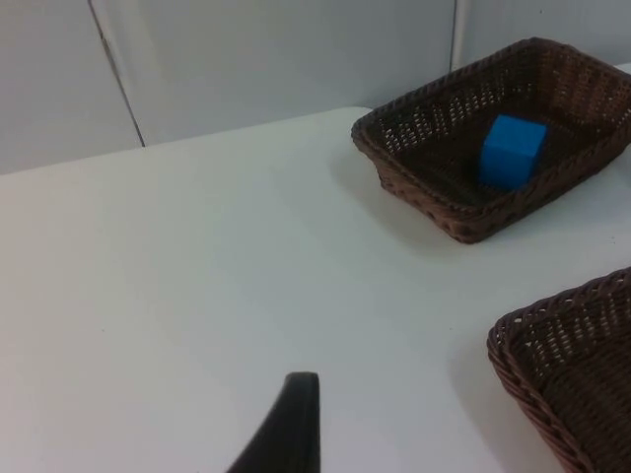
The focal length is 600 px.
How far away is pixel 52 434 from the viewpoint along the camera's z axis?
49.3cm

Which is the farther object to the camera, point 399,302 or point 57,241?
point 57,241

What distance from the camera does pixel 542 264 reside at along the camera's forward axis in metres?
0.572

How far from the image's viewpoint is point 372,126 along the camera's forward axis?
63.5 centimetres

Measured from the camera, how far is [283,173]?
698 millimetres

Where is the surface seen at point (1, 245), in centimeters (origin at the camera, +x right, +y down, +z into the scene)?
(-34.0, -0.3, 65.3)

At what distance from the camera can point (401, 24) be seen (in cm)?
71.0

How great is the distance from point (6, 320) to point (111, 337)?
0.111 m

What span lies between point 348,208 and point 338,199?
0.018m

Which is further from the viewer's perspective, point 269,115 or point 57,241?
point 269,115

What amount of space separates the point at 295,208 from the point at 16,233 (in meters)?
0.305

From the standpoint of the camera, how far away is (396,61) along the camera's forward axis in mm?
744

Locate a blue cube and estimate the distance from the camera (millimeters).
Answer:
(512,151), 583 millimeters

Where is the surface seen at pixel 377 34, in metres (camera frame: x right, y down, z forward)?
(0.068, -0.250, 0.712)

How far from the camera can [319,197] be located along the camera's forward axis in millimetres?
665

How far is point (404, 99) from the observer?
65.1cm

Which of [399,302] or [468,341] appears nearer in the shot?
[468,341]

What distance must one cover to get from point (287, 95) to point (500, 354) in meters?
0.438
